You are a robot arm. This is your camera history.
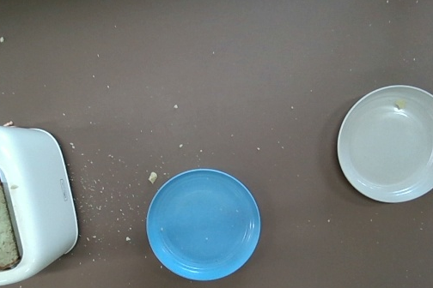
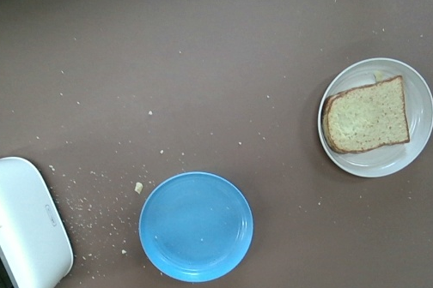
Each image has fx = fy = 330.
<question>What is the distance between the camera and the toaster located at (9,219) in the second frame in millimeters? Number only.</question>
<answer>436</answer>
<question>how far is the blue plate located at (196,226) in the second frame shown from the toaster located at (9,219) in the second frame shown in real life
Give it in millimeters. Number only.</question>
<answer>299</answer>
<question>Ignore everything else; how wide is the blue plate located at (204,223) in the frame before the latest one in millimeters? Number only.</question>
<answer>198</answer>
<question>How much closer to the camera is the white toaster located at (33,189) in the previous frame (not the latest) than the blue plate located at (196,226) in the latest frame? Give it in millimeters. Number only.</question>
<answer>132</answer>
